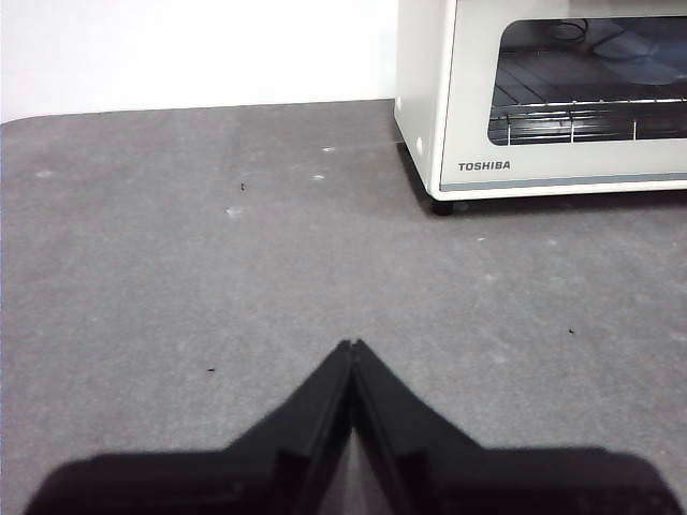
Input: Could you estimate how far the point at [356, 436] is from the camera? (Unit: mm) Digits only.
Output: 119
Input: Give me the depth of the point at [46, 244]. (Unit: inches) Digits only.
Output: 16
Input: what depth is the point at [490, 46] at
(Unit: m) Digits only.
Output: 0.33
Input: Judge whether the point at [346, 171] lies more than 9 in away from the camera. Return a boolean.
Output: True
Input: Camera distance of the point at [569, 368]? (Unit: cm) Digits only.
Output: 28
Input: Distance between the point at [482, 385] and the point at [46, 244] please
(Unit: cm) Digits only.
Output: 35
